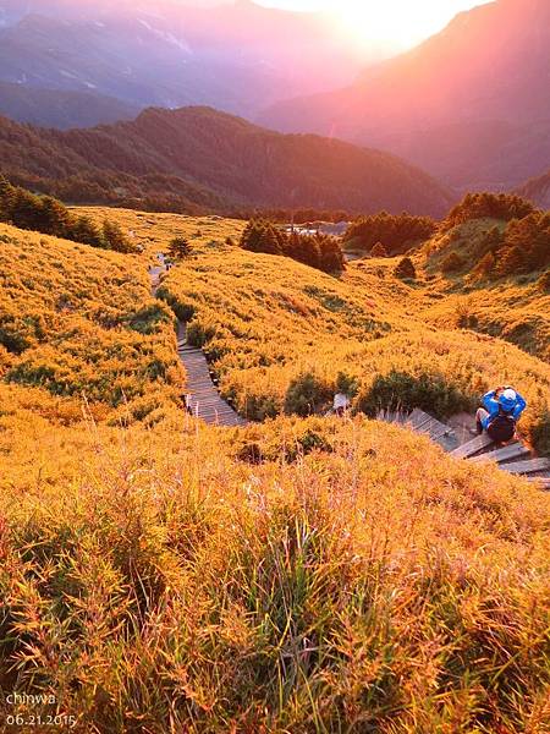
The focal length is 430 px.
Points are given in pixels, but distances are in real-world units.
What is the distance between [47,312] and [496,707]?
1826cm

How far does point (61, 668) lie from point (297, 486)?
5.84 ft

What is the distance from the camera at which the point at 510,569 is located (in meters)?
2.87

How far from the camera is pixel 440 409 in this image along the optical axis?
1109cm

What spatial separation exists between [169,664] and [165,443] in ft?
21.4

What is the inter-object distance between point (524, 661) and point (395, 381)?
9.75m

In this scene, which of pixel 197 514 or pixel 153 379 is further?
pixel 153 379

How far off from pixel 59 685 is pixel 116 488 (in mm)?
1311

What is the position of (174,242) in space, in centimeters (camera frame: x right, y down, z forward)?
(-910, -1119, 3900)

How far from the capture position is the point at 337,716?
191cm

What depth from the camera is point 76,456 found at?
788 cm

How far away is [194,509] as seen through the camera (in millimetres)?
3445

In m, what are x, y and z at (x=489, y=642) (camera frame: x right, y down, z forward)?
(1.20, 1.54, 2.41)

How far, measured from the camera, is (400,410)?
1118cm

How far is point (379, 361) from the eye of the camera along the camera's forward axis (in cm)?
1402

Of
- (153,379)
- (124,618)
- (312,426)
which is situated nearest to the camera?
(124,618)

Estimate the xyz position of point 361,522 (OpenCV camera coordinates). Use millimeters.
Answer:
(616, 1114, 3090)

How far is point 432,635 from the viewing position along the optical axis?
2.38 meters

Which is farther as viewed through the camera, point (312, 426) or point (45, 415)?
point (45, 415)

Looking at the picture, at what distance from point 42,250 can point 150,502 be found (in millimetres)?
23882

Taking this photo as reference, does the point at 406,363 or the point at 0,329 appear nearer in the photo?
the point at 406,363

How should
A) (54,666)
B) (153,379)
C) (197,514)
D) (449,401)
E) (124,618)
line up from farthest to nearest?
1. (153,379)
2. (449,401)
3. (197,514)
4. (124,618)
5. (54,666)

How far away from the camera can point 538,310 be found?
3203 cm
